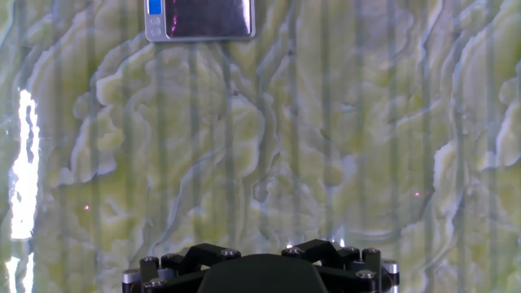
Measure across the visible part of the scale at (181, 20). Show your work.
Real span ≈ 12.7 cm
Opposite edges: (146, 21), (254, 21)
Span in pixels = 254 - 146 = 108 px
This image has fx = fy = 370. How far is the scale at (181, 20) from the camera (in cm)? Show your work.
Depth = focal length * real span / span in pixels = 370 * 12.7 / 108 = 43.5 cm
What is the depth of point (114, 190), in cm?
44.6
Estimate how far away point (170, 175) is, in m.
0.448
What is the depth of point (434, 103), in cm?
45.0
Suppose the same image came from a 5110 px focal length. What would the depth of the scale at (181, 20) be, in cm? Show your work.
Depth = focal length * real span / span in pixels = 5110 * 12.7 / 108 = 600.9 cm
